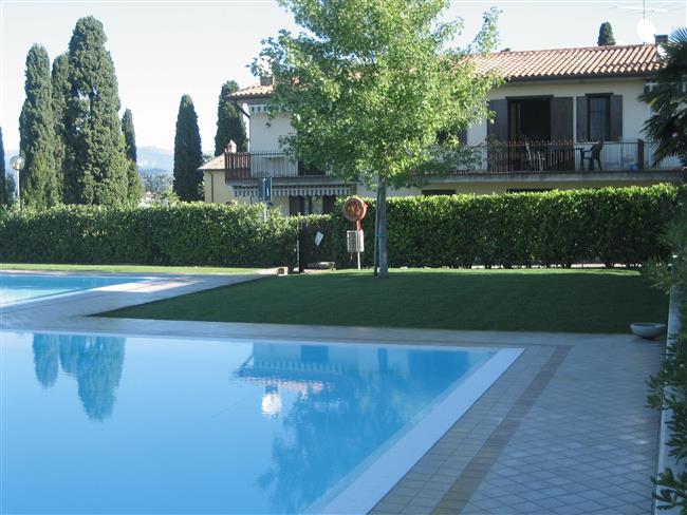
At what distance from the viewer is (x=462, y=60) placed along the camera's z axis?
66.6ft

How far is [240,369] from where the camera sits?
1209cm

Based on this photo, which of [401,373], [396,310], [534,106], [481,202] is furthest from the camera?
[534,106]

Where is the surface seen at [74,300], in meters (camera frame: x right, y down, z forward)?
(-6.23, 0.99, 19.39)

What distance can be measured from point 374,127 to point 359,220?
5.73 meters

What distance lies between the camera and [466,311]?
15.2 meters

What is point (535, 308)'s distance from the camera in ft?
49.5

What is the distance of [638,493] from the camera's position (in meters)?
5.97

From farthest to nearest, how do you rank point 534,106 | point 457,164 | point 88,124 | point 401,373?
point 88,124
point 534,106
point 457,164
point 401,373

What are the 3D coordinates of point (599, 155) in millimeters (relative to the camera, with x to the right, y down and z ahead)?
(9469, -3768, 30906)

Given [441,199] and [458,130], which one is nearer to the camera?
[458,130]

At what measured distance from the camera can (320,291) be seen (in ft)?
59.9

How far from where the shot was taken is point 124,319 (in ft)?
53.7

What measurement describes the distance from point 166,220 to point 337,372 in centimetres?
2093

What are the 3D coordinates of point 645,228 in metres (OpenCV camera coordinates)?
(8.47, -0.82, 23.47)

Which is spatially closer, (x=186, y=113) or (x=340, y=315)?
(x=340, y=315)

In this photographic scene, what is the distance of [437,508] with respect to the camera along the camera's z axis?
5855mm

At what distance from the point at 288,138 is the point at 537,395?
11.8m

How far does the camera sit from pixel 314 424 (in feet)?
30.7

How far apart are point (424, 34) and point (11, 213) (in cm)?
2165

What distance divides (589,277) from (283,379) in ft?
32.4

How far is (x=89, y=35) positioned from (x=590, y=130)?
24.3m
